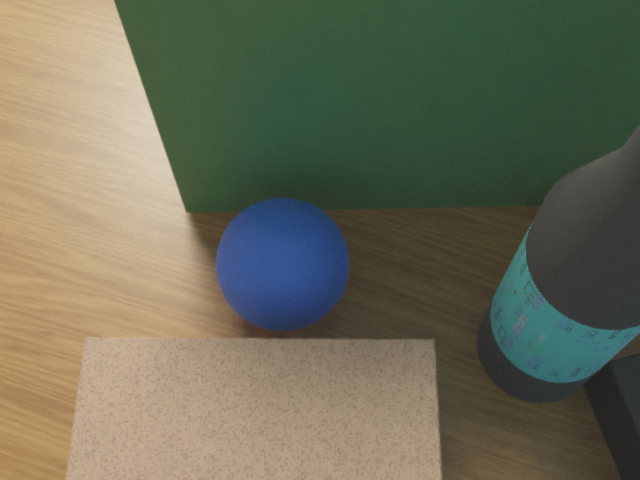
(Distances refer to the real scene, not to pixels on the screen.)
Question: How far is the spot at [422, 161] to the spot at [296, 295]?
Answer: 9.7cm

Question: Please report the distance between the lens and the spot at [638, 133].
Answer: 24.7cm

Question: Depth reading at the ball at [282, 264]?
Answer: 37.8cm

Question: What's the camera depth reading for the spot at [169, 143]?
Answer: 39.4cm

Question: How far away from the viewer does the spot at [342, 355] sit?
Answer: 35.7cm

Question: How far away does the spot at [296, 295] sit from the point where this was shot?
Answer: 38.2cm

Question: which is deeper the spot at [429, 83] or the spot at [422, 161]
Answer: the spot at [422, 161]

